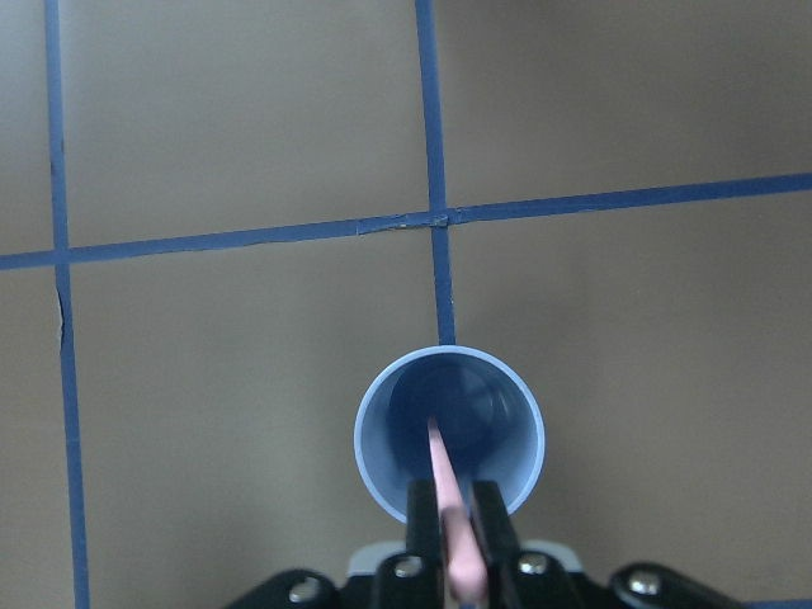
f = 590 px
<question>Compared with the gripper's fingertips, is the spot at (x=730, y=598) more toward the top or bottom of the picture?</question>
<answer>bottom</answer>
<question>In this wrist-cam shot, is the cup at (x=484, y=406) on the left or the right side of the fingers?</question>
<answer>right</answer>
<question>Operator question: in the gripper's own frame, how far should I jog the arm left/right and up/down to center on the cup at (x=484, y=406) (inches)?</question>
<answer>right: 1.2 in / down: 0.9 in</answer>
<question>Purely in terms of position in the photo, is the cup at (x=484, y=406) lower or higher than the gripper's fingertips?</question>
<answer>higher</answer>
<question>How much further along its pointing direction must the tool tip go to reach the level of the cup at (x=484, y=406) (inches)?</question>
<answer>about 7.2 in</answer>
